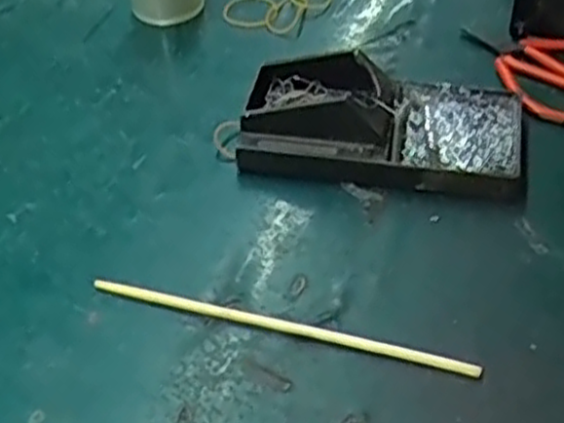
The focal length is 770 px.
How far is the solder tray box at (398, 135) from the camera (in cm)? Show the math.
Edges: (245, 107), (527, 137)
Physical span ≈ 16.3 cm
Apparent span = √((527 − 245)² + (137 − 107)²) = 284 px
Distance = focal length × physical span ÷ apparent span = 770 × 16.3 ÷ 284 = 44.2 cm
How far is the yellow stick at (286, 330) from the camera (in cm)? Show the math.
Edges: (92, 284), (483, 373)
Physical span ≈ 19.4 cm
Apparent span = √((483 − 92)² + (373 − 284)²) = 401 px
Distance = focal length × physical span ÷ apparent span = 770 × 19.4 ÷ 401 = 37.3 cm
